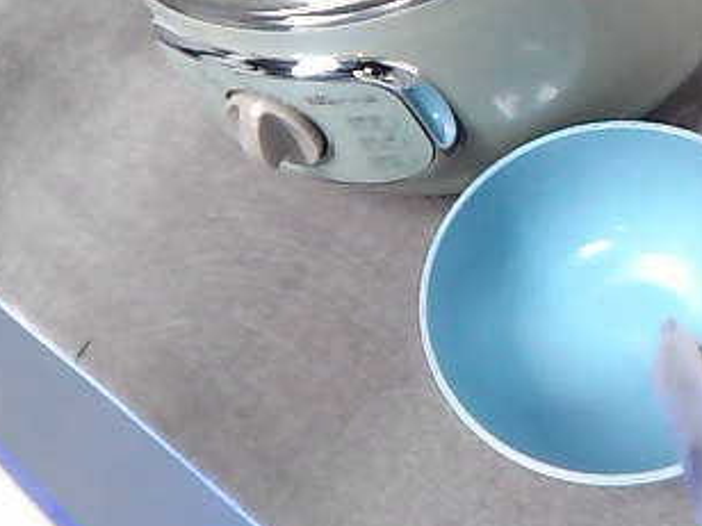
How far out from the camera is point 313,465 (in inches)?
15.71

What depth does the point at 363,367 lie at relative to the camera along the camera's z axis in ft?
1.336

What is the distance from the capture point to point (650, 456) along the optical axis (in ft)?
1.070

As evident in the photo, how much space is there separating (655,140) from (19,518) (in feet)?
0.988

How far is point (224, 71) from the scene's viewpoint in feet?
1.157

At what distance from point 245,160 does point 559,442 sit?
207mm

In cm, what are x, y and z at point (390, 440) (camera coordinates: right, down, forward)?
(1.5, 6.6, 39.1)

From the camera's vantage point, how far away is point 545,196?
36.6 centimetres

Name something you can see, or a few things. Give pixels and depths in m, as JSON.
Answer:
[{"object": "steamer", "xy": [564, 19], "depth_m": 0.317}, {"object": "plate", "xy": [621, 294], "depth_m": 0.372}]

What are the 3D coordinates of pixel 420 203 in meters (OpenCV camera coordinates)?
(0.029, -0.025, 0.428)

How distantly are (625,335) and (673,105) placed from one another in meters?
0.099

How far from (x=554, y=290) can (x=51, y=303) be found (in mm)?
239

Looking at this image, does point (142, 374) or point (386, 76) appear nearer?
point (386, 76)

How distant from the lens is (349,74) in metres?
0.327

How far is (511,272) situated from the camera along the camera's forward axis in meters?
0.375

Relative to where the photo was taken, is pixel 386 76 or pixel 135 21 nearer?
pixel 386 76

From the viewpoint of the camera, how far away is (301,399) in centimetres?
41.2

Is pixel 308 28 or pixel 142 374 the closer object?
pixel 308 28
